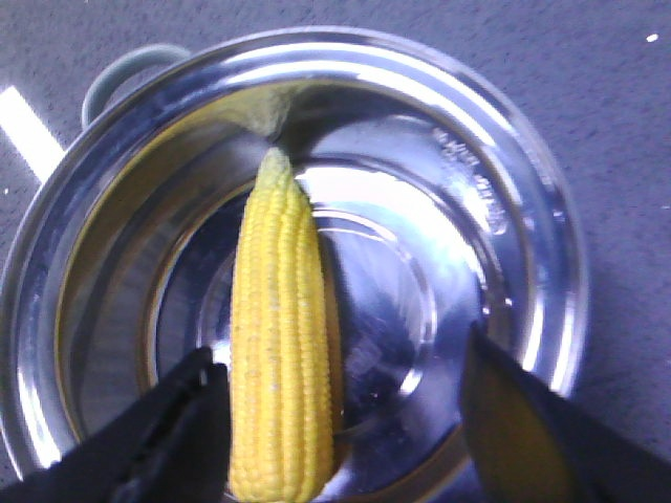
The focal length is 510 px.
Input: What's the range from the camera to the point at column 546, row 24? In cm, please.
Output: Roughly 39.1 centimeters from the viewpoint.
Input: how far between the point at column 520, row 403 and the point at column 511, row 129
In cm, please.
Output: It comes to 15.1 centimeters.
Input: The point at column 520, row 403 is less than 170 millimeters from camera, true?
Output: yes
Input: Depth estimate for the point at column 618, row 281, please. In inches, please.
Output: Maybe 12.4 inches.
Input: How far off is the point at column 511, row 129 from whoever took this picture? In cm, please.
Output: About 20.9 centimeters.
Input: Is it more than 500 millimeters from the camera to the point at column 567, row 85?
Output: no
